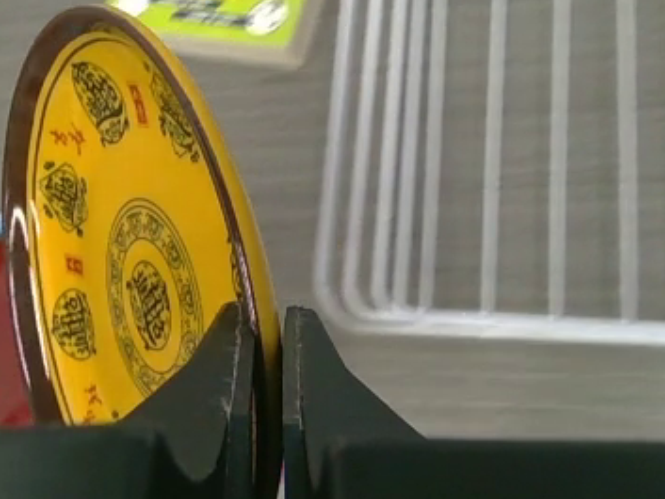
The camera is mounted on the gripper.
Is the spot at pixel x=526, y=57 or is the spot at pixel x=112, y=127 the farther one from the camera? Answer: spot at pixel x=526, y=57
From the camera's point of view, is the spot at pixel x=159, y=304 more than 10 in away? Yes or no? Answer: no
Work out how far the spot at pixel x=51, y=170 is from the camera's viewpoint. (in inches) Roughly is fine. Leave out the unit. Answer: 8
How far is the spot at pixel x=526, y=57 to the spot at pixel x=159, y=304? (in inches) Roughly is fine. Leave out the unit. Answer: 11
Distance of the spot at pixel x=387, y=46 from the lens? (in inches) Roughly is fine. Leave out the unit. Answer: 16
